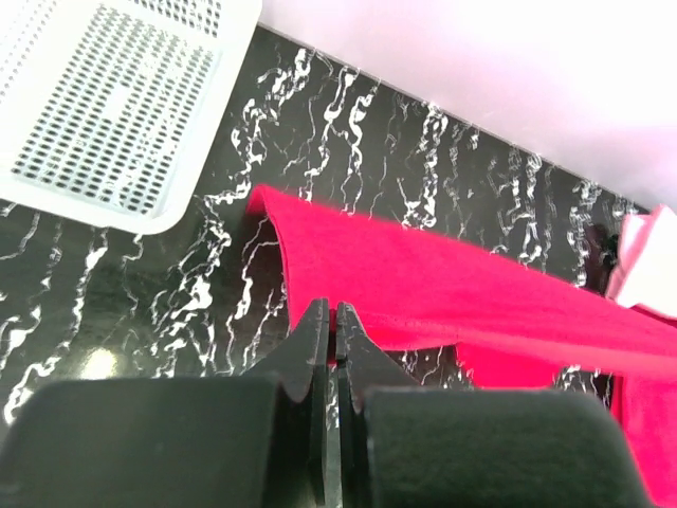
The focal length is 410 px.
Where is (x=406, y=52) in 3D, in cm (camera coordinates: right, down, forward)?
(9.8, -30.3, 60.3)

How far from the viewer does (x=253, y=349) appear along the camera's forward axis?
1.672 ft

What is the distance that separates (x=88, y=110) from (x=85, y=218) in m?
0.196

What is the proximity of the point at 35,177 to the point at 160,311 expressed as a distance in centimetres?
20.6

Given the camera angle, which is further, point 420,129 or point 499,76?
point 420,129

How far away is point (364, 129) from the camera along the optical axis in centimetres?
63.6

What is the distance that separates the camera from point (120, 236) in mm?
483

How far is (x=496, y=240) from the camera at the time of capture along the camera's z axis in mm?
682

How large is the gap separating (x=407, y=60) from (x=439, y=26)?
0.249 feet

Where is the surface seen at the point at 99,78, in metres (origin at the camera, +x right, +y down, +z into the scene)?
(-0.300, -0.224, 0.509)

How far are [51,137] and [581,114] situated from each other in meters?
0.742

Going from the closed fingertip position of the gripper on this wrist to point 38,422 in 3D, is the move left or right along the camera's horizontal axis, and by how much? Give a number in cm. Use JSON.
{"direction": "left", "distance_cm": 2.1}

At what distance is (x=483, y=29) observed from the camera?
1.763 feet

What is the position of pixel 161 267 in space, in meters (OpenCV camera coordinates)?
(-0.214, 0.011, 0.492)

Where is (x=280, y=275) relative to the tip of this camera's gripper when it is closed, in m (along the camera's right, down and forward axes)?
(-0.076, 0.004, 0.392)

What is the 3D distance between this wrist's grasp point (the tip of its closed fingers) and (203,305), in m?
0.389

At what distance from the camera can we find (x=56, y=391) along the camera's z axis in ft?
0.109

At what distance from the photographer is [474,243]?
0.668 metres

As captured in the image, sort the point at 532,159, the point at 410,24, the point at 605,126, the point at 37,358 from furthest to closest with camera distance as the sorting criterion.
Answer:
the point at 532,159
the point at 605,126
the point at 410,24
the point at 37,358

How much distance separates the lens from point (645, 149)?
2.242 ft

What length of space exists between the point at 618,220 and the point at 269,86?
70.4cm

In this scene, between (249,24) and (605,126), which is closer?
(249,24)

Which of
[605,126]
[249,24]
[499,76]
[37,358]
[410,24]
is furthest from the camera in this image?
[605,126]

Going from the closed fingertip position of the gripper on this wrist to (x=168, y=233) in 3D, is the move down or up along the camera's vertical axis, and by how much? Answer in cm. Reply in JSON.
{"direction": "up", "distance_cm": 4.9}

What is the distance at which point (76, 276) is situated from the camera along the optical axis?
45.8 centimetres

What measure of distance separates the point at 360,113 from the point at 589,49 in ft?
1.041

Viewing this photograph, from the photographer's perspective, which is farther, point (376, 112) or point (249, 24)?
point (376, 112)
